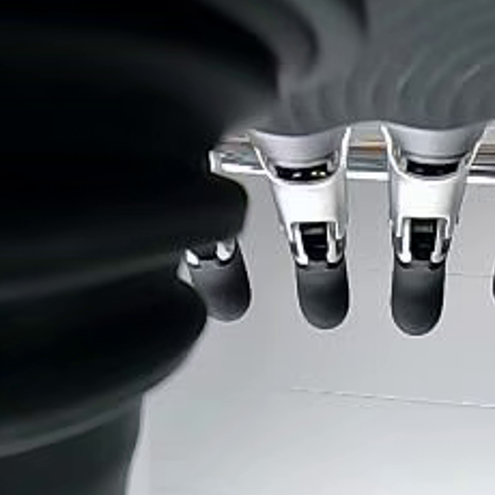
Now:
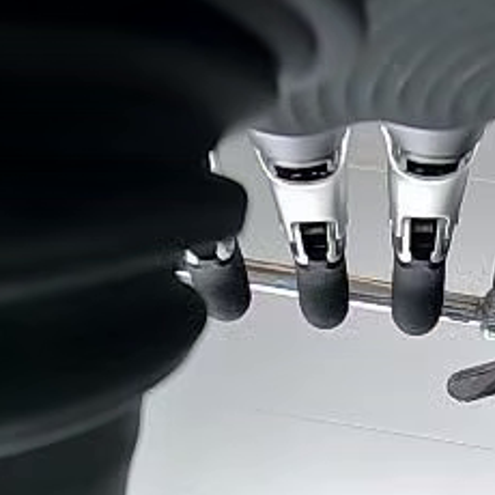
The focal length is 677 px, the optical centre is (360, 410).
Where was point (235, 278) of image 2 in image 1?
on the gripper
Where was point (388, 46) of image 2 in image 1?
on the gripper
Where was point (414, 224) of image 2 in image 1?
on the gripper
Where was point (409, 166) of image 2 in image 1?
on the gripper
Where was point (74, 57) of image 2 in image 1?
on the gripper
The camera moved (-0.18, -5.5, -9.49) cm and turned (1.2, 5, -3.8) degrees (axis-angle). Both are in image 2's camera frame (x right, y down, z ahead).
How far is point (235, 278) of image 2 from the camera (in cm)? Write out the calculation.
Same point in image 1: it moves with the camera, so can't triangulate
Depth by eye ≈ 18.6 cm
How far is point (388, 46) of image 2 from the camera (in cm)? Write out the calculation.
Same point in image 1: it moves with the camera, so can't triangulate
Depth by eye ≈ 7.2 cm
